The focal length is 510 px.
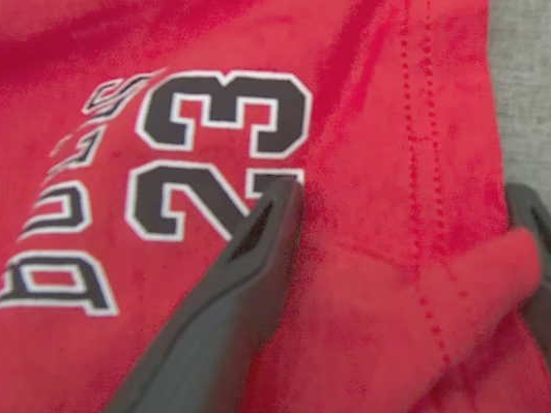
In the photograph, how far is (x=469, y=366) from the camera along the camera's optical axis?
0.268 feet

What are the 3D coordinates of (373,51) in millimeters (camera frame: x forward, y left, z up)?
(109, -21, 35)

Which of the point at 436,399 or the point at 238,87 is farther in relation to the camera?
the point at 238,87

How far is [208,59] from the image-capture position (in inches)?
4.57

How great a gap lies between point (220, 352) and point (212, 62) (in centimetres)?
6.6

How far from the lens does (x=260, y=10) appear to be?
12.2 cm

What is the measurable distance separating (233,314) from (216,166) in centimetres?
3.8

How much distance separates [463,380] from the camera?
0.267 feet

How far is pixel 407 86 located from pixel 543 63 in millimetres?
30

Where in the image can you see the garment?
[57, 215]

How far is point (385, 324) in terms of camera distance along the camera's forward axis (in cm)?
8.5

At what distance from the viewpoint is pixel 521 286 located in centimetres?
7.5

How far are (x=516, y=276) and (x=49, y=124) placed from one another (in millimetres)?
115

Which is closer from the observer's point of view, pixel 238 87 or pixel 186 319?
pixel 186 319

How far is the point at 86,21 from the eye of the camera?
136 millimetres

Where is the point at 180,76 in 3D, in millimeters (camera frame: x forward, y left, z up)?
(115, 20, 28)

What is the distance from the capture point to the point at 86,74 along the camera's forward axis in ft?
0.457
